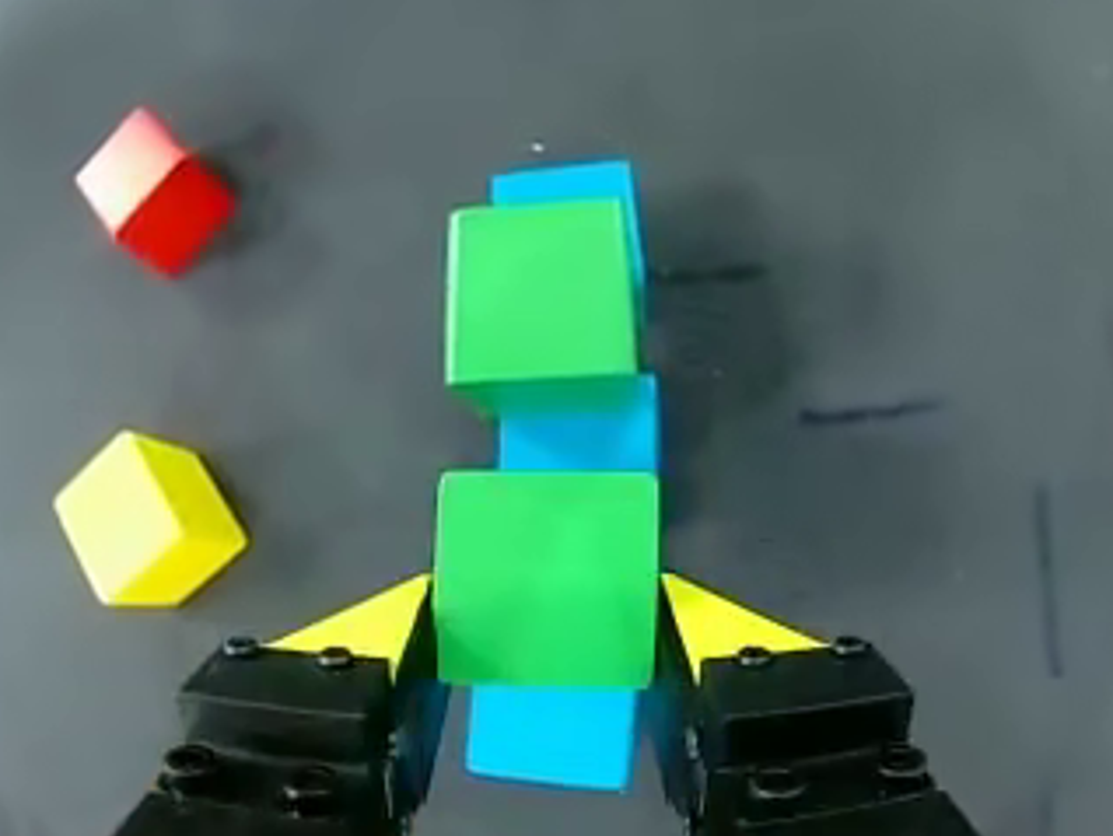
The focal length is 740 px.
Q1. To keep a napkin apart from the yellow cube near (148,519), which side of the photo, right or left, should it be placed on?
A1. right

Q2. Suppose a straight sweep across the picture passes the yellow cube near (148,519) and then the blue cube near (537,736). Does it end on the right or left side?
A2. right

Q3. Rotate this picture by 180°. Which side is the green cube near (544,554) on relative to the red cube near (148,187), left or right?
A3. left

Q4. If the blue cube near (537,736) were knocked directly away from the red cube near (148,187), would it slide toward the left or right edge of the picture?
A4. right

